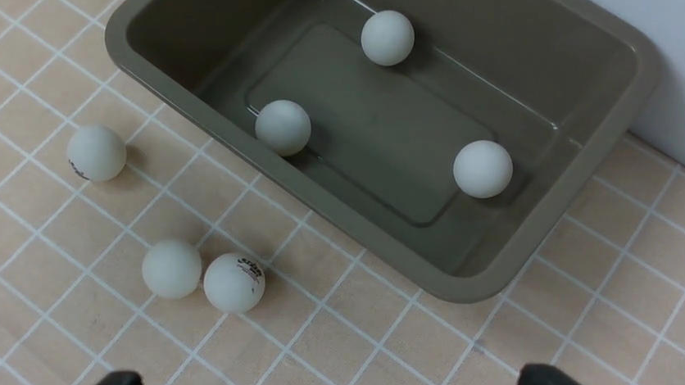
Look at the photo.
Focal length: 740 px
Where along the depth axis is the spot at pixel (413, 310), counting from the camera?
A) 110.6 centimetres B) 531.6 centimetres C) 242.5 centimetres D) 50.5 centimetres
D
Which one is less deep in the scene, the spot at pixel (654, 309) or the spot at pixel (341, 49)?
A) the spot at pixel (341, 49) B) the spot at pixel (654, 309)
B
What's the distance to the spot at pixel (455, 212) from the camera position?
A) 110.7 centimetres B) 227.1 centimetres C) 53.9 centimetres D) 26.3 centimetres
C
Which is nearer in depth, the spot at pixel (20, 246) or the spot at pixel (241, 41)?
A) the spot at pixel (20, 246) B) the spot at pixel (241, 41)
A
